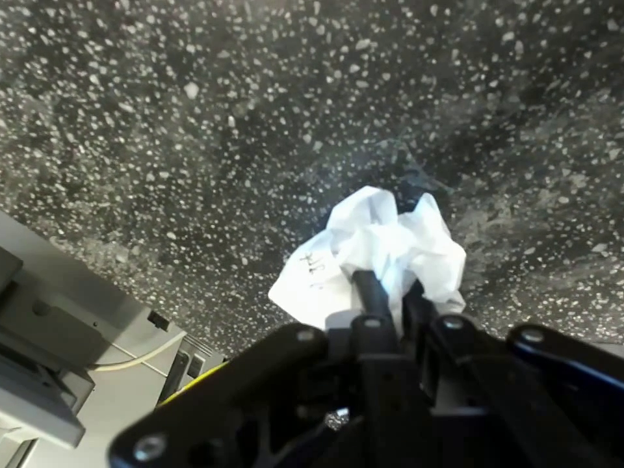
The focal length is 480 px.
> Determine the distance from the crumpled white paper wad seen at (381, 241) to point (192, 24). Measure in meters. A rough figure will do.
0.09
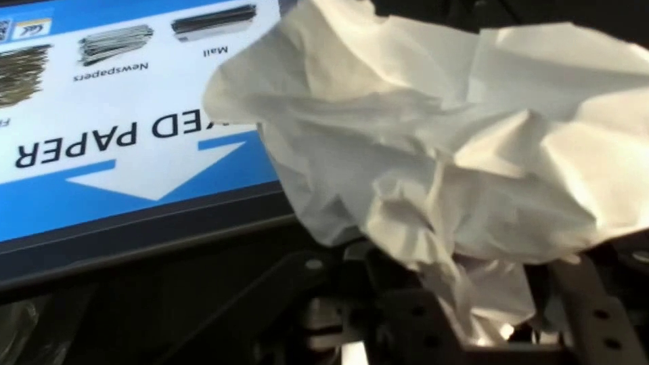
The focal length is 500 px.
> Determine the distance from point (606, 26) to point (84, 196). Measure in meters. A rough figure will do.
0.33
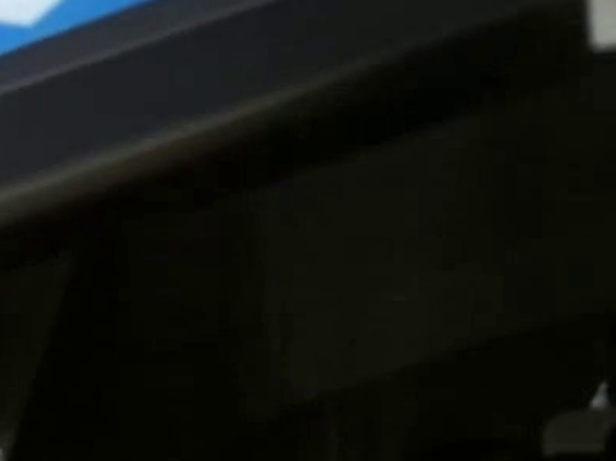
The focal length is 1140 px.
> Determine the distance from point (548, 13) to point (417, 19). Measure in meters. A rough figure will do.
0.02
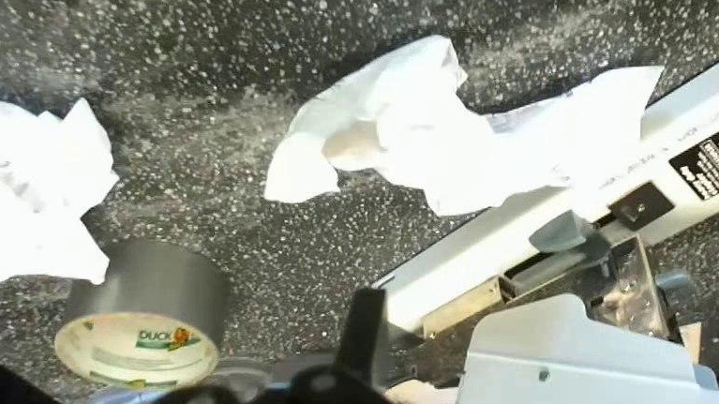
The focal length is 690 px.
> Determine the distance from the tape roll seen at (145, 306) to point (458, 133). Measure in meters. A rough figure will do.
0.20
